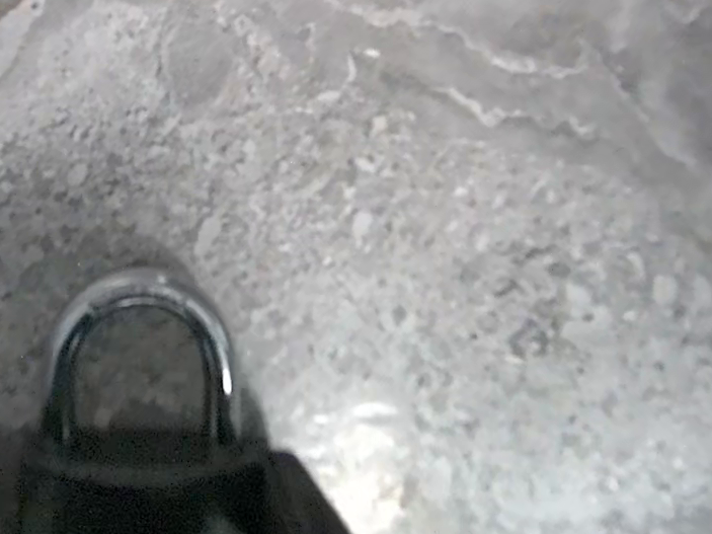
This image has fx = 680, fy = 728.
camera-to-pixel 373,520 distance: 11 cm
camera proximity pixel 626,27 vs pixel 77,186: Pixel 77,186
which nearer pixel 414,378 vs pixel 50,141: Pixel 50,141
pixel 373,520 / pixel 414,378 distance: 2 cm
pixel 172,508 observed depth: 9 cm
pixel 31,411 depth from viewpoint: 9 cm
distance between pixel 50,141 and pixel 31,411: 4 cm
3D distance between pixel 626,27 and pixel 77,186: 8 cm
